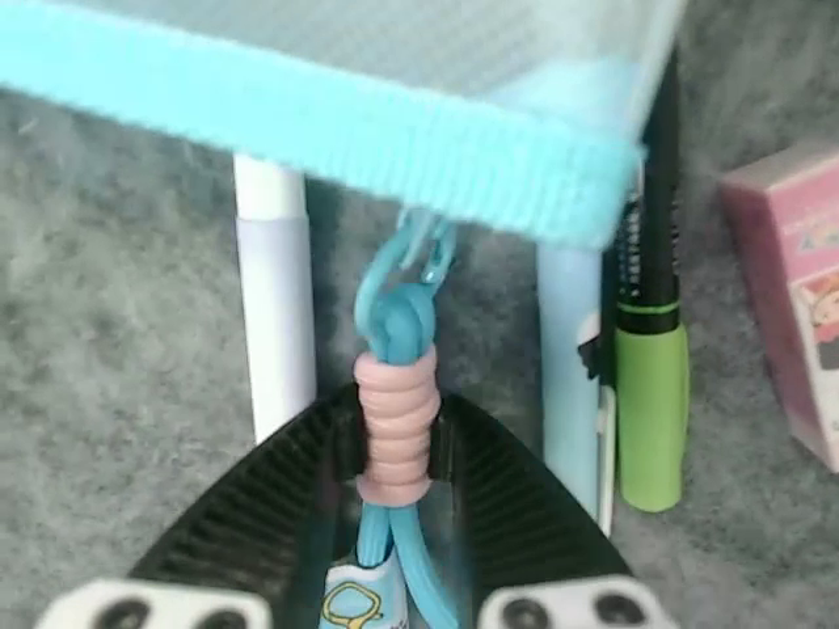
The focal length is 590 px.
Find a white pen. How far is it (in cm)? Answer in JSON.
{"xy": [272, 300], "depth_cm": 10.4}
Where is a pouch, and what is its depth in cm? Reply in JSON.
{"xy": [327, 98], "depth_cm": 5.9}
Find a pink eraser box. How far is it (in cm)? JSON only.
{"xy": [800, 287], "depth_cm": 9.8}
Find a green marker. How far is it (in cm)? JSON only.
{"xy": [650, 406], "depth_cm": 10.9}
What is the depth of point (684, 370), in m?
0.110
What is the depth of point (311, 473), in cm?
9.7
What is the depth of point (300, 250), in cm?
10.4
